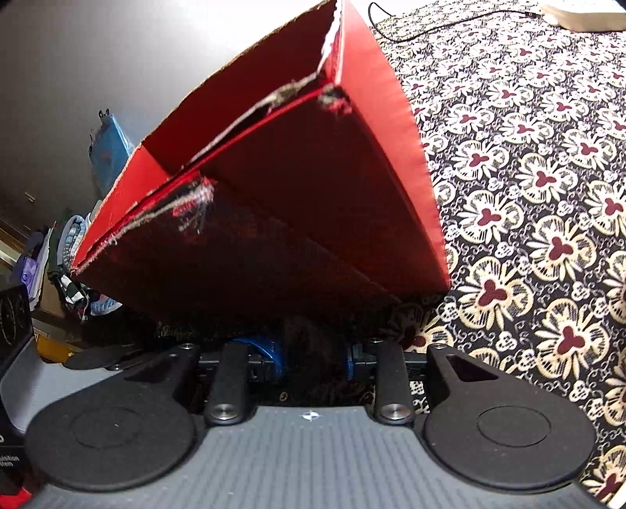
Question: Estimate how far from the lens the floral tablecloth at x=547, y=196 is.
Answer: Approximately 12.7cm.

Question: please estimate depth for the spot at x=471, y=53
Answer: Approximately 22.3cm.

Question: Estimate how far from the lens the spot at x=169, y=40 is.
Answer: Approximately 45.3cm.

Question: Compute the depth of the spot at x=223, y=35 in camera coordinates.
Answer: Approximately 45.7cm.

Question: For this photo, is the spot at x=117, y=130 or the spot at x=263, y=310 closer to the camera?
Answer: The spot at x=263, y=310.

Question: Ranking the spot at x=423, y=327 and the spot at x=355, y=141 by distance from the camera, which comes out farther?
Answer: The spot at x=423, y=327.

